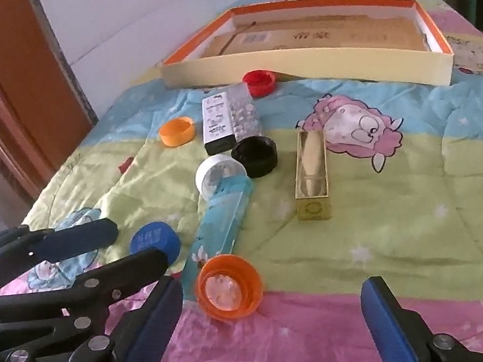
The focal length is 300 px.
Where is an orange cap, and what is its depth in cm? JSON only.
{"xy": [226, 268], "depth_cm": 13.7}
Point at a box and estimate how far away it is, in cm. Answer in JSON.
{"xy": [313, 206], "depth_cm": 15.9}
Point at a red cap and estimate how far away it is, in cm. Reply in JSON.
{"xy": [261, 81], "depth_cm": 27.7}
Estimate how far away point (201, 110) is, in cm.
27.0
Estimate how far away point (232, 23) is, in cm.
44.0
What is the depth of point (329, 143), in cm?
20.7
